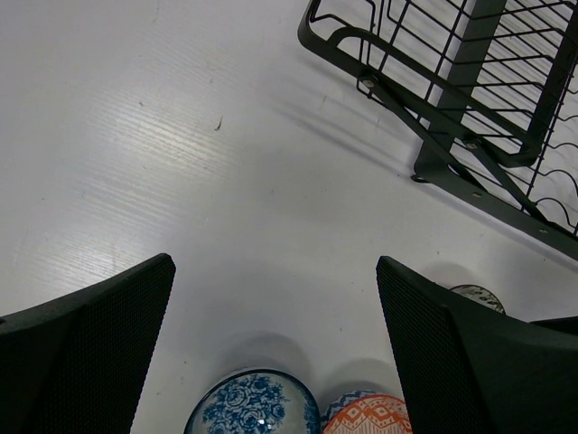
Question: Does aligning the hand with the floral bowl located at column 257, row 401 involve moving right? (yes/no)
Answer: No.

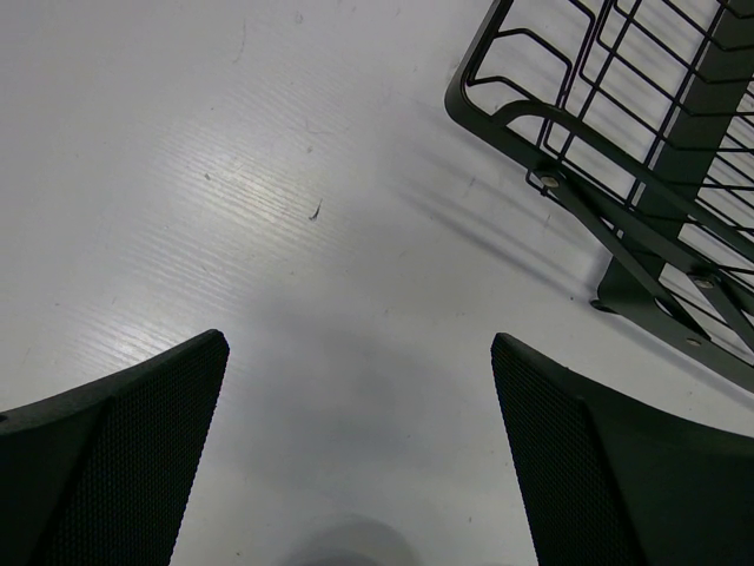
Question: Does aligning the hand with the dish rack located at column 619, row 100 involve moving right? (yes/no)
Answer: Yes.

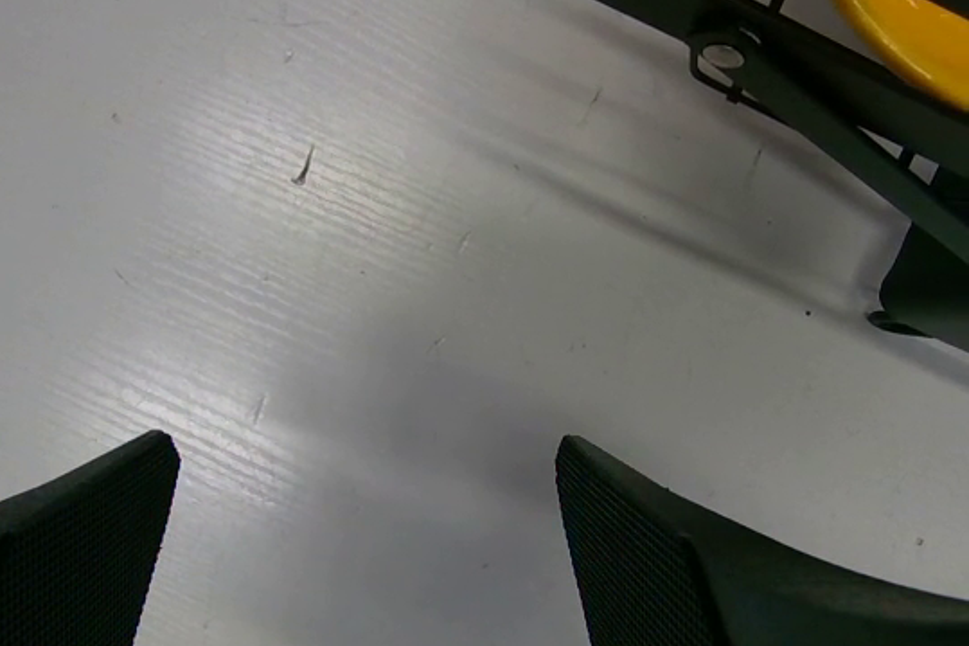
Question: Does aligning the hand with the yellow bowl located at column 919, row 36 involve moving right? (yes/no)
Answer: Yes.

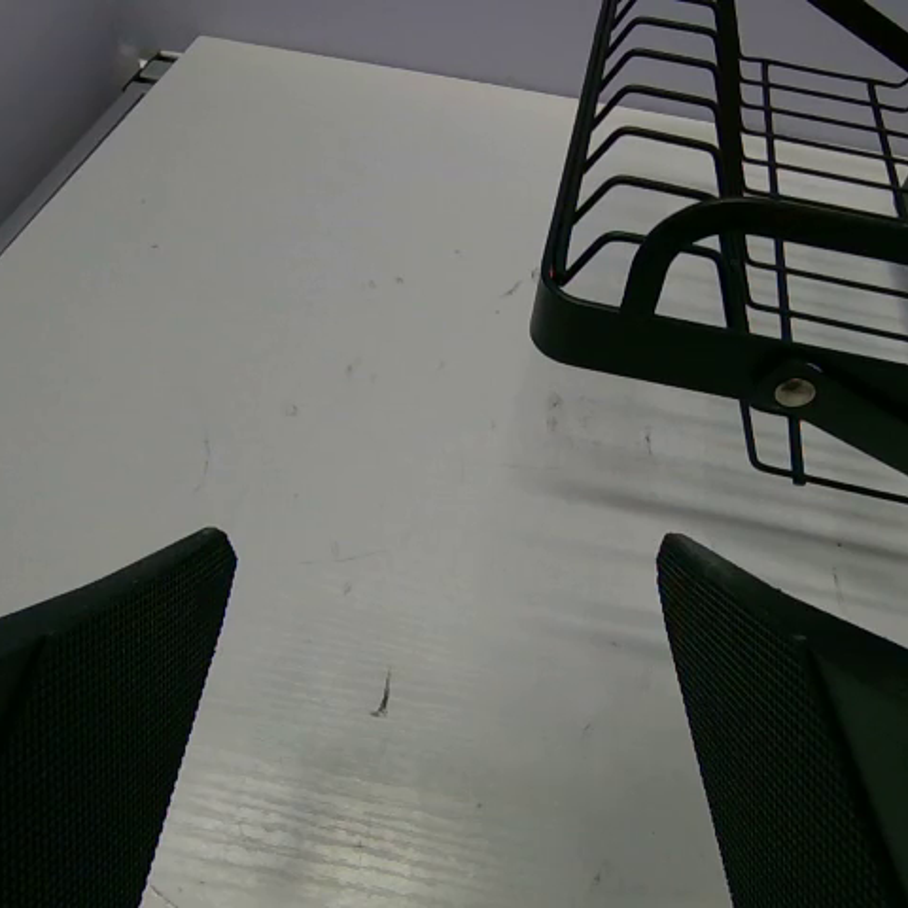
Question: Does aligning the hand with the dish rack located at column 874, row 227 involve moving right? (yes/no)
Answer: Yes.

